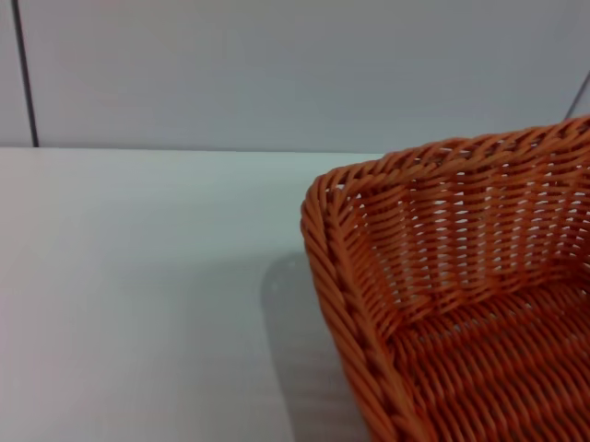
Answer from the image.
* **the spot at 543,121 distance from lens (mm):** 529
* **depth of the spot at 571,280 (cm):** 40.1
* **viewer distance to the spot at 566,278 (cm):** 40.2
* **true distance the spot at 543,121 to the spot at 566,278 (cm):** 19.0
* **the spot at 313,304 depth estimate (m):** 0.371
